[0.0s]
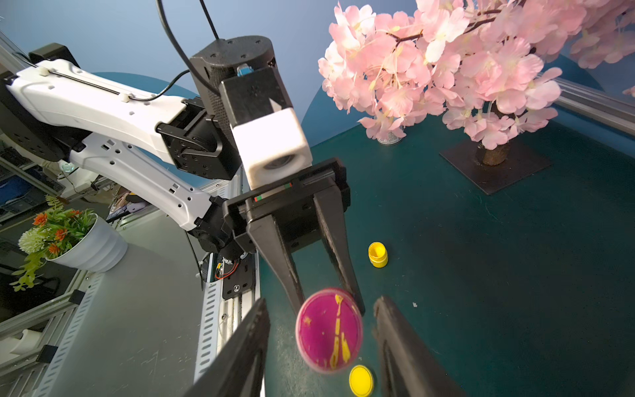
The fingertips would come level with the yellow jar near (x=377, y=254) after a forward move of 253 mm.
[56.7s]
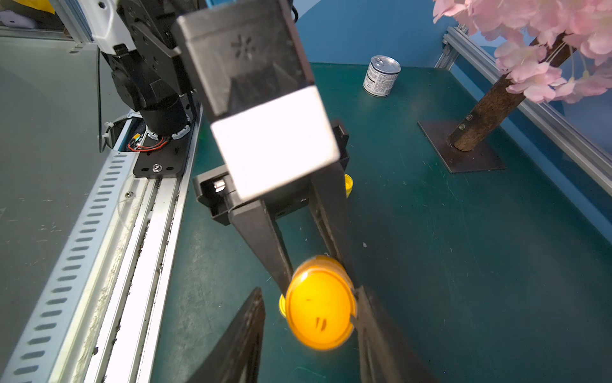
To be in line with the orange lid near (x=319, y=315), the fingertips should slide 6 mm to the right.
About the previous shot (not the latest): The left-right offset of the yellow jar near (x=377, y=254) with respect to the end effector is 107 mm to the right.
